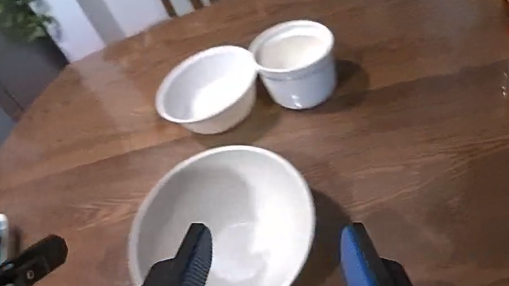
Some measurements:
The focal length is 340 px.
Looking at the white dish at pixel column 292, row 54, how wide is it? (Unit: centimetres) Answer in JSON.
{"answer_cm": 7}
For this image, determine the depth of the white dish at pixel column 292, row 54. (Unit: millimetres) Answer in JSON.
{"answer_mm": 351}
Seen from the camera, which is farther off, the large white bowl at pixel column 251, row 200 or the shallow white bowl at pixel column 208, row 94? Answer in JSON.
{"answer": "shallow white bowl"}
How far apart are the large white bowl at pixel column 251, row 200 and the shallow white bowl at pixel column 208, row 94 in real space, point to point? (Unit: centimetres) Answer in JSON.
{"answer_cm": 18}
